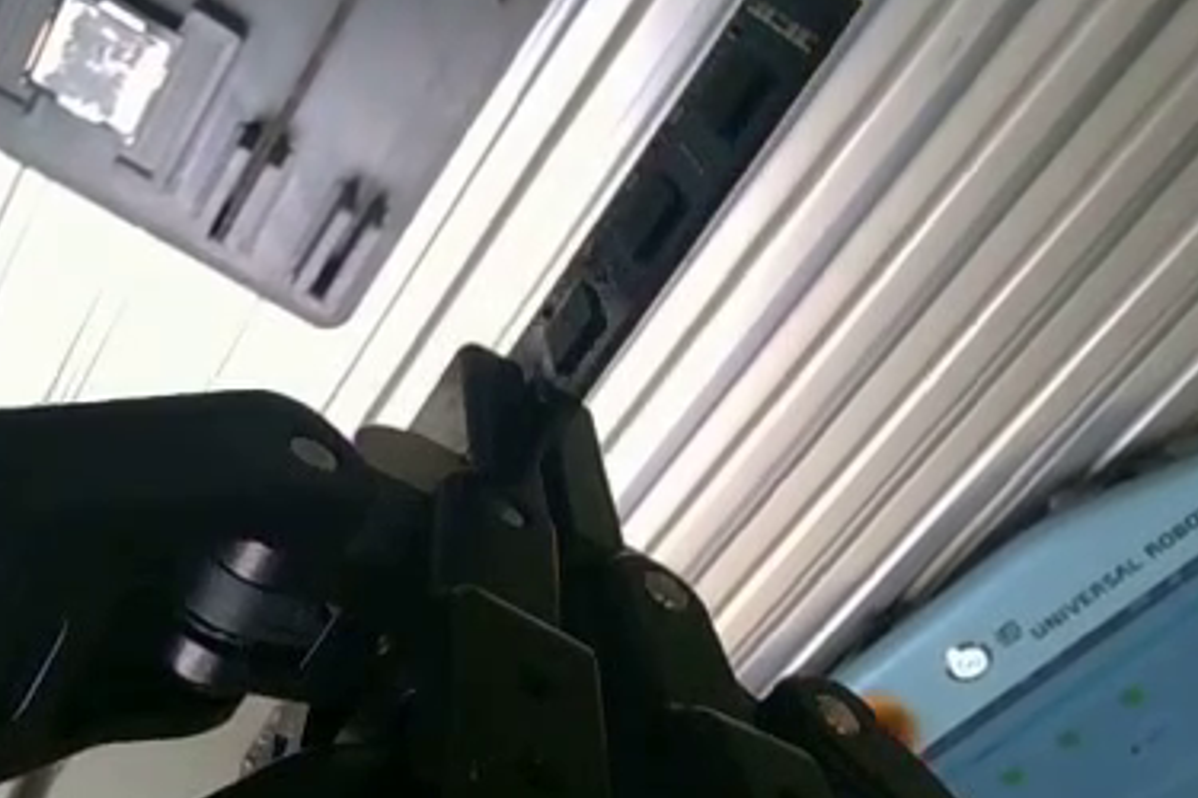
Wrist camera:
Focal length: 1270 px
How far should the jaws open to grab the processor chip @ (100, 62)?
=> 3.6 centimeters.
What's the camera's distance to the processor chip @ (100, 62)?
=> 37.3 centimeters.
